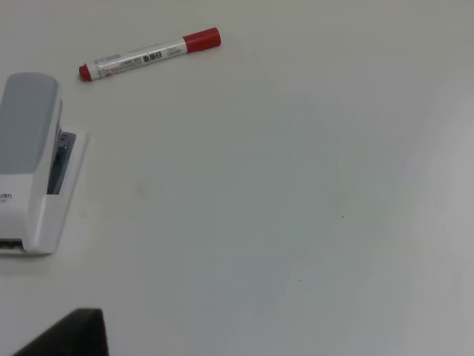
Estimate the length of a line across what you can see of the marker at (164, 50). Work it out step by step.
Real size ≈ 14.8 cm
Edges: (79, 74), (219, 36)
Size in pixels = √((219 − 79)² + (74 − 36)²) = 145 px
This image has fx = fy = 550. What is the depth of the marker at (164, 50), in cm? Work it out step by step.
Distance = focal length × real size ÷ size in pixels = 550 × 14.8 ÷ 145 = 56.1 cm
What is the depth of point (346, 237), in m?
0.448
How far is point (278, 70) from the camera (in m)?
0.571
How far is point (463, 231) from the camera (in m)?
0.454
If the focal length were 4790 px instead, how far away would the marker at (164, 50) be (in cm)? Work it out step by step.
Distance = focal length × real size ÷ size in pixels = 4790 × 14.8 ÷ 145 = 488.9 cm
